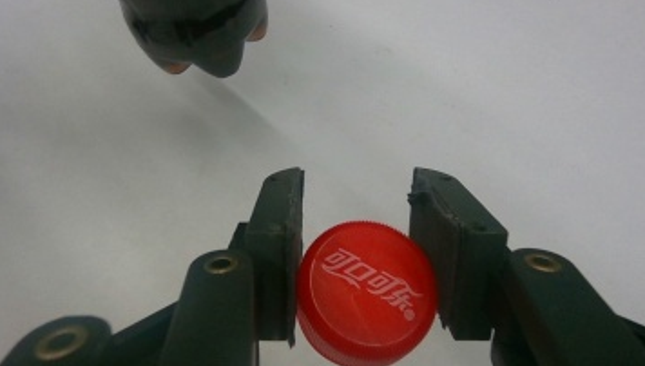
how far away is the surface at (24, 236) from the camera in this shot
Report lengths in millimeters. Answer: Depth: 216 mm.
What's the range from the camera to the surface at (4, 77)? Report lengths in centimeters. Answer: Somewhere near 26.9 cm.
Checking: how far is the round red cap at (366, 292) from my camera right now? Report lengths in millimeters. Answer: Looks like 69 mm.
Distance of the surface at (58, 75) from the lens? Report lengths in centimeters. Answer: The camera is 26.6 cm from the surface at (58, 75).
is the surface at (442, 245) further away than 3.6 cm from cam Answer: yep
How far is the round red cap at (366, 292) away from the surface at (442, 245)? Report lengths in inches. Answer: Looks like 0.7 in.
